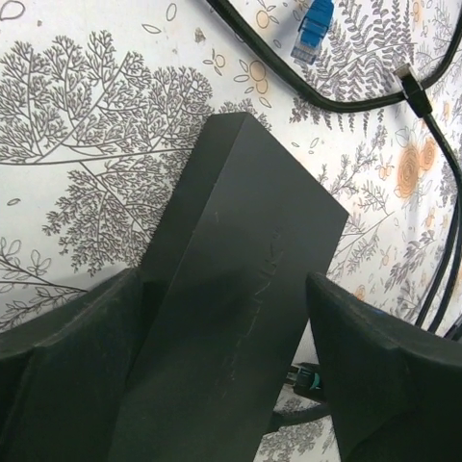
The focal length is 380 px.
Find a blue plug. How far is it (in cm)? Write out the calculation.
Location: (314, 28)
Edges: (300, 26), (324, 35)
Size in the image = √((324 − 300)² + (35 − 26)²) = 26 px
Real size ≈ 1.3 cm
Distance from the camera = focal length × real size / size in the image = 380 × 1.3 / 26 = 19.0 cm
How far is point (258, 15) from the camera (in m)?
0.180
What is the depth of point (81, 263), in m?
0.143
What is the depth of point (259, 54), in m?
0.175
